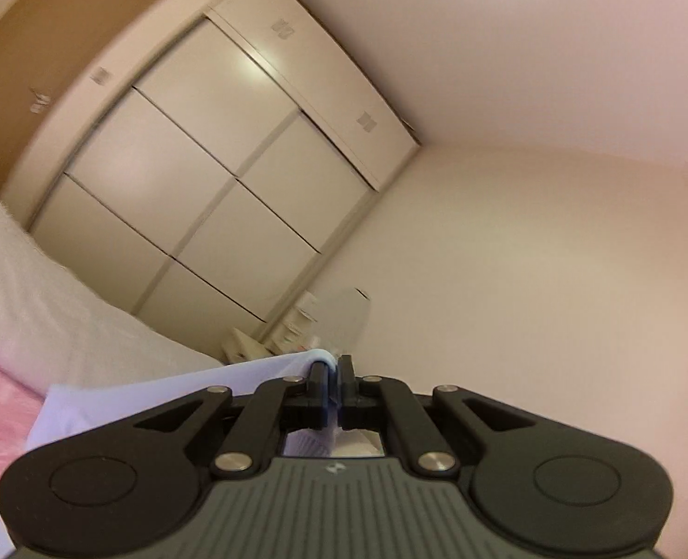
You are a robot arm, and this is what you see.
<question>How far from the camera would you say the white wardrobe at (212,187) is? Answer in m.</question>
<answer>1.86 m</answer>
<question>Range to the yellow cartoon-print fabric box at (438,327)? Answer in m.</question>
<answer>I can't see the yellow cartoon-print fabric box here.</answer>
